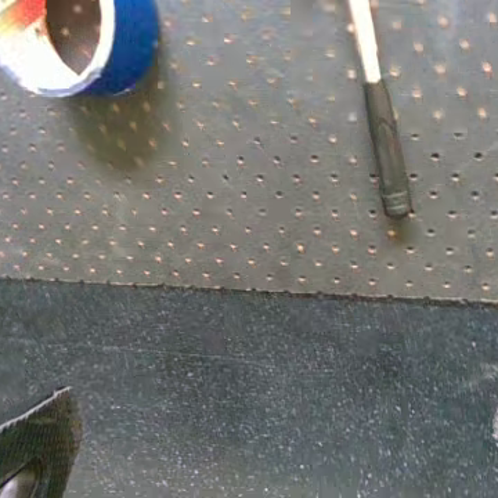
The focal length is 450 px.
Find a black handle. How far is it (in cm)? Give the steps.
Location: (381, 115)
Edges: (376, 83), (399, 218)
Span in the image = sqrt((399 - 376)^2 + (218 - 83)^2) = 137 px
Real span: about 8.5 cm
Distance from the camera = focal length * real span / span in the image = 450 * 8.5 / 137 = 27.9 cm
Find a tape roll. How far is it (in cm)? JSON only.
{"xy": [74, 47], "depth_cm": 30.5}
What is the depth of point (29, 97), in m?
0.328
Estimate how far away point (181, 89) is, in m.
0.300
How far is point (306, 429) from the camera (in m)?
0.248
